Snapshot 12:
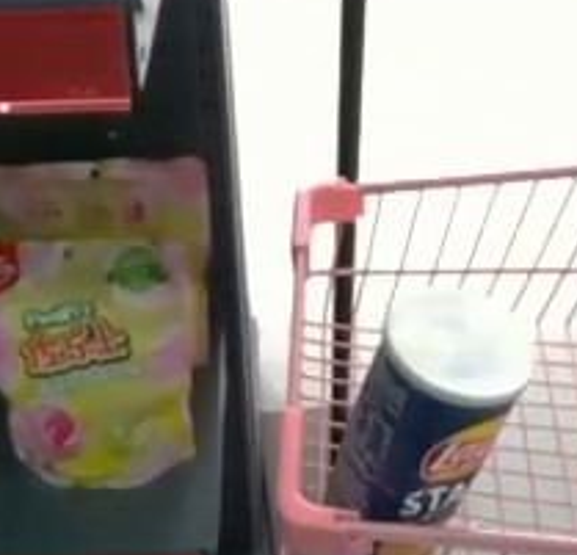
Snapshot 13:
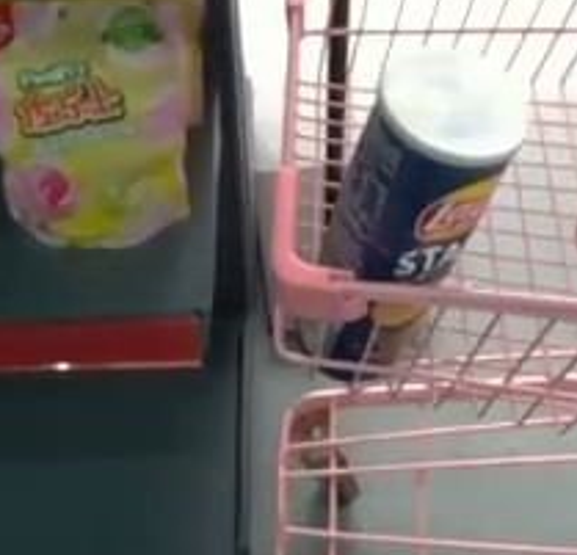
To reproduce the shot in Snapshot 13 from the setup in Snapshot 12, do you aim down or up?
down
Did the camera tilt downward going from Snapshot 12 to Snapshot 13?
yes
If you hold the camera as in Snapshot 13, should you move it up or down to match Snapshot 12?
up
